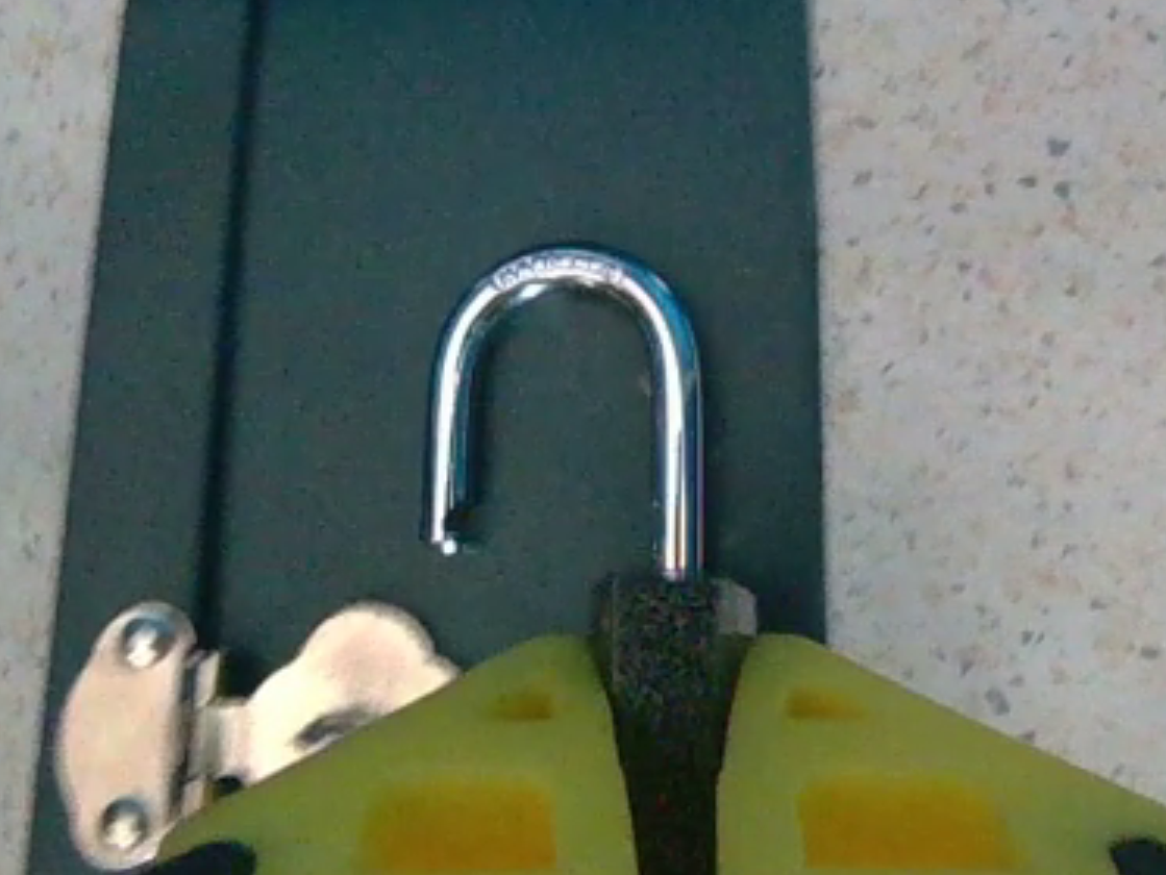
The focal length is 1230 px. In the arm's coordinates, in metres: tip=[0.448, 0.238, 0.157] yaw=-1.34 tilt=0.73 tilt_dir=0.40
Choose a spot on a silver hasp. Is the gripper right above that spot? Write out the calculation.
Silver hasp: at (332, 682)
Going straight down, the gripper lands at: (788, 632)
Gap right in the image ~ -0.034 m
Gap up in the image ~ 0.000 m
Image right, in the arm's axes = (cos(yaw), sin(yaw)) = (cos(-1.34), sin(-1.34)) = (0.229, -0.973)
Image up, in the arm's axes = (-sin(yaw), cos(yaw)) = (0.973, 0.229)
Move = gap right * image right + gap up * image up = -0.034 * (0.229, -0.973) + 0.000 * (0.973, 0.229) = (-0.008, 0.033) m
Goal = tip + move = (0.448, 0.238) + (-0.008, 0.033) = (0.440, 0.271) m
Length of the move = sqrt((-0.008)**2 + 0.033**2) = 0.034 m
Lined up (within 0.02 m)? 0.034 >= 0.02, so no
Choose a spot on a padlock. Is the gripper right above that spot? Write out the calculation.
Padlock: at (564, 401)
Going straight down, the gripper lands at: (788, 632)
Gap right in the image ~ -0.013 m
Gap up in the image ~ 0.026 m
Image right, in the arm's axes = (cos(yaw), sin(yaw)) = (cos(-1.34), sin(-1.34)) = (0.229, -0.973)
Image up, in the arm's axes = (-sin(yaw), cos(yaw)) = (0.973, 0.229)
Move = gap right * image right + gap up * image up = -0.013 * (0.229, -0.973) + 0.026 * (0.973, 0.229) = (0.022, 0.019) m
Goal = tip + move = (0.448, 0.238) + (0.022, 0.019) = (0.470, 0.257) m
Length of the move = sqrt(0.022**2 + 0.019**2) = 0.029 m
Lined up (within 0.02 m)? 0.029 >= 0.02, so no
